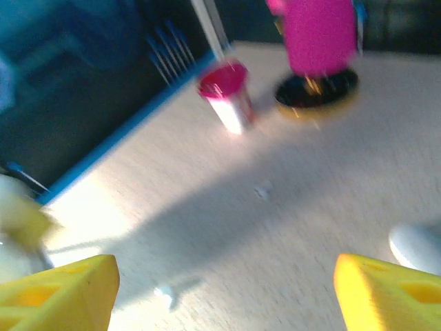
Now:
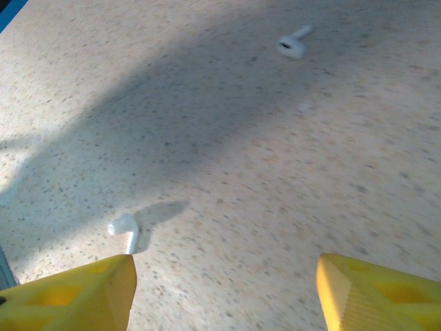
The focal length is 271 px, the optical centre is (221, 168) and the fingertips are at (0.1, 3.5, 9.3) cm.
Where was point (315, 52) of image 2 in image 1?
[272, 194]
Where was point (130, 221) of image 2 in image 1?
[167, 291]
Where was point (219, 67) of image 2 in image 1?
[223, 201]
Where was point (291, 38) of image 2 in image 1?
[259, 187]
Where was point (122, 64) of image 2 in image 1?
[167, 197]
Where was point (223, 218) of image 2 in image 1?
[224, 287]
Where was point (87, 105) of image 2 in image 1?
[143, 221]
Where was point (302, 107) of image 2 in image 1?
[267, 224]
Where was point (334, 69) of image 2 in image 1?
[282, 204]
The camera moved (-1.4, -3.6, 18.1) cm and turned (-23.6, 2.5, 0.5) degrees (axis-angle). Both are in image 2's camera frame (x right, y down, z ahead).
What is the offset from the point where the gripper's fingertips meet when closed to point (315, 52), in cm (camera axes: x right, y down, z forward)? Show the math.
Match in image 1: (272, 194)
Lens distortion: small
Without the rotation = (272, 194) rotated by (23.6, -2.5, -0.5) degrees = (262, 79)
Shift in x = 262 - 315 = -53 px
Pixels from centre = 262 - 221 = 41 px
Depth = (focal length * move right - pixels from centre * move ahead) / shift = (271 * (-1.4) - 41 * 18.1) / (-53) = (-379.4 - 742.1) / (-53) = -1121.5 / (-53) = 21.2 cm
Right of the camera = (x - centre x) * depth / focal length = (315 - 221) * 21.2 / 271 = 7.4 cm
Down from the camera = (y - centre y) * depth / focal length = (52 - 168) * 21.2 / 271 = -9.1 cm
Offset = (right, down, depth) - fingertips = (7.4, -9.1, 21.2) - (0.1, 3.5, 9.3) = (7.3, -12.6, 11.9) cm
Between the fingers? no
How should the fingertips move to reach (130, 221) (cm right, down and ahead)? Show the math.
Match in image 1: (167, 291)
Lens distortion: small
Without the rotation = (167, 291) rotated by (23.6, -2.5, -0.5) degrees = (160, 173)
Shift in y = 173 - 221 = -48 px
Pixels from centre = 173 - 168 = 5 px
Depth = (focal length * move down - pixels from centre * move ahead) / shift = (271 * (-3.6) - 5 * 18.1) / (-48) = (-975.6 - 90.5) / (-48) = -1066.1 / (-48) = 22.2 cm
Right of the camera = (x - centre x) * depth / focal length = (130 - 221) * 22.2 / 271 = -7.5 cm
Down from the camera = (y - centre y) * depth / focal length = (221 - 168) * 22.2 / 271 = 4.3 cm
Offset = (right, down, depth) - fingertips = (-7.5, 4.3, 22.2) - (0.1, 3.5, 9.3) = (-7.6, 0.8, 12.9) cm
Between the fingers? no
